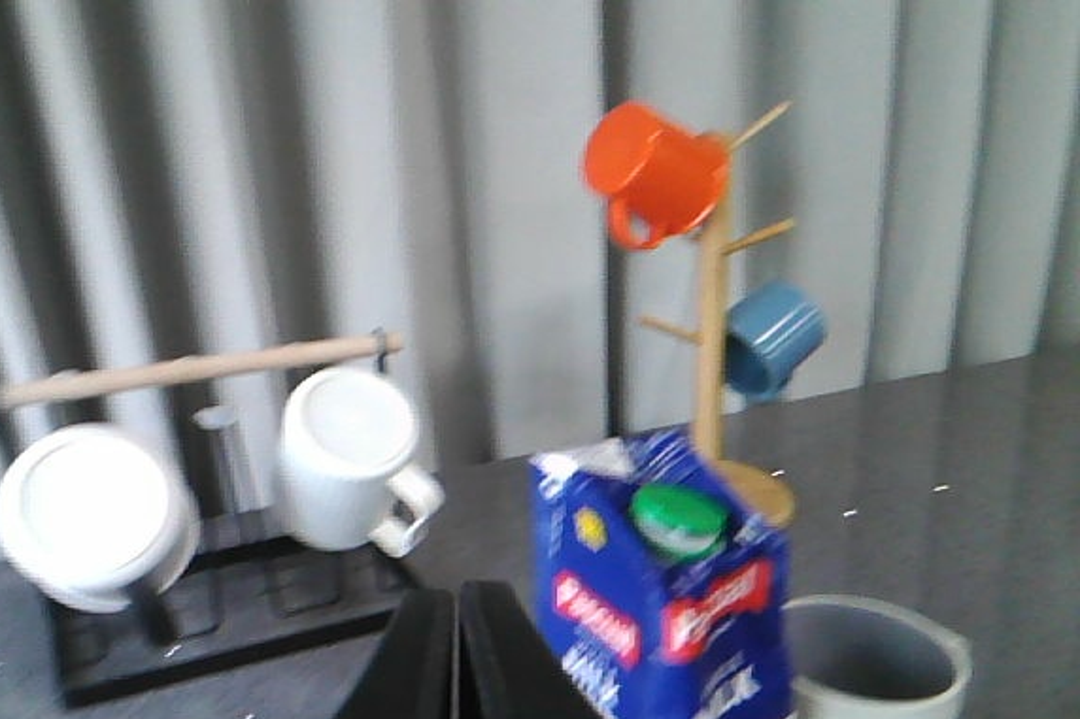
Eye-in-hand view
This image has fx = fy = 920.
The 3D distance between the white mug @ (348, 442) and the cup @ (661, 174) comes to 0.26 meters.
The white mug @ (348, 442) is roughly 0.08 meters across.
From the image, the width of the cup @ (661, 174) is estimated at 0.09 meters.
